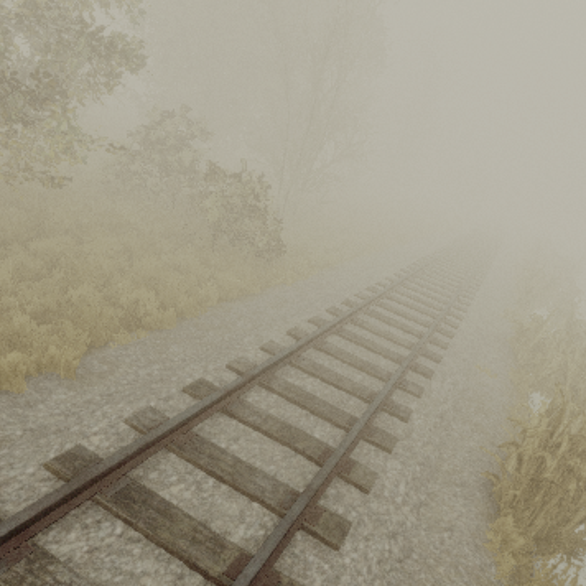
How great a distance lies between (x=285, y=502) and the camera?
5079mm

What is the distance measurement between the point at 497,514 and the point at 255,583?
3.76m

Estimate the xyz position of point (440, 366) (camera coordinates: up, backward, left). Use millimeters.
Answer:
(-1395, -10027, -2858)

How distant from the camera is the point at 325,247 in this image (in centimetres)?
1886

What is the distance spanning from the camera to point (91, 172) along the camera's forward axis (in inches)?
650

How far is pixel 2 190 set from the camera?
1311 centimetres

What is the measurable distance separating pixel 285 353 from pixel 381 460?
2.19 metres

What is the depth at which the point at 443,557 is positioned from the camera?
17.5 ft

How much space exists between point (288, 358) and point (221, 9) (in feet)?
75.2

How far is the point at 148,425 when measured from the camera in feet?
18.3

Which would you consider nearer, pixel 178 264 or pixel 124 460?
pixel 124 460

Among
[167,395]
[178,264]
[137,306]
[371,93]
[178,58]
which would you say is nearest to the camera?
[167,395]

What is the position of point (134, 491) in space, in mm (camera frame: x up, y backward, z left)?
(-1707, -4668, 1358)

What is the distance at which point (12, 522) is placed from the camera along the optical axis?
3.82 meters

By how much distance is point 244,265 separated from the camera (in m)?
13.4

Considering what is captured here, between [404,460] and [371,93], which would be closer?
[404,460]

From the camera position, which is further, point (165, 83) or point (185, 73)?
point (165, 83)

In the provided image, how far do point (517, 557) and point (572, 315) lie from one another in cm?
1029

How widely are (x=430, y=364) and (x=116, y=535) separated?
23.0 feet

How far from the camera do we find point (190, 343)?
26.5ft

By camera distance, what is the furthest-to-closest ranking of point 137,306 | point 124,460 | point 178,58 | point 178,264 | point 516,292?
point 178,58 → point 516,292 → point 178,264 → point 137,306 → point 124,460

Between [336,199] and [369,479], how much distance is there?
2749 cm
